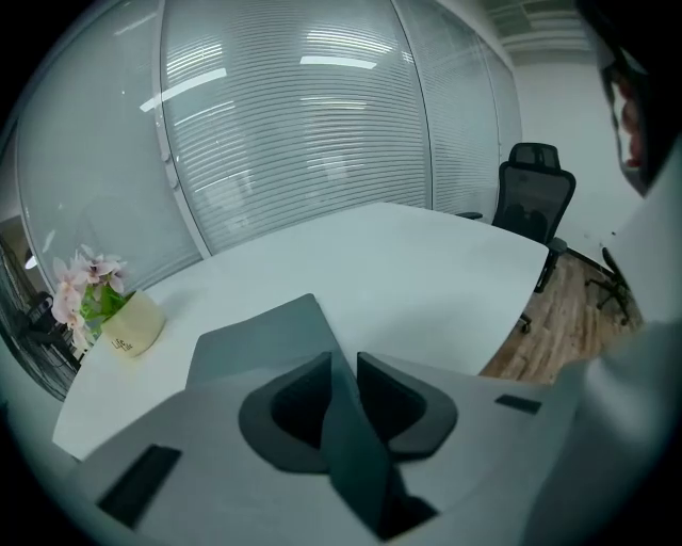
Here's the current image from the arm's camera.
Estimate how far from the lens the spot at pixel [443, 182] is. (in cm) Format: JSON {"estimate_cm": 70}
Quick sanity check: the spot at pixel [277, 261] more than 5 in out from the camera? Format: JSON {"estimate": true}
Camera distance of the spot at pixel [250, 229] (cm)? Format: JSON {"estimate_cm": 48}
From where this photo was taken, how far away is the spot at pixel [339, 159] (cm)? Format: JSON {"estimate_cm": 49}
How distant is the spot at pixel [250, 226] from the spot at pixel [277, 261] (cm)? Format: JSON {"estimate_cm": 29}
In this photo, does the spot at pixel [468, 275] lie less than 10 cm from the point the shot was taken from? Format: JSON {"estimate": false}
